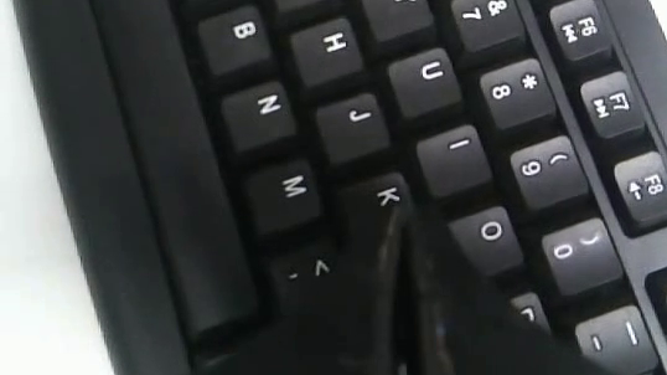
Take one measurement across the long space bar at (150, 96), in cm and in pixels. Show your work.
True size ≈ 1.7 cm
Endpoints: (122, 105), (193, 84)
Apparent size = √((193 − 122)² + (105 − 84)²) = 74 px
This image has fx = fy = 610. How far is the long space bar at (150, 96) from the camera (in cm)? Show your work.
Depth = focal length × true size ÷ apparent size = 610 × 1.7 ÷ 74 = 14.0 cm
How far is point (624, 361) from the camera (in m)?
0.13
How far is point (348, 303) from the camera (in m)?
0.08
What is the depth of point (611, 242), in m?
0.13
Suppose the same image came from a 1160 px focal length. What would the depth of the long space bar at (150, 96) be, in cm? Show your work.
Depth = focal length × true size ÷ apparent size = 1160 × 1.7 ÷ 74 = 26.6 cm
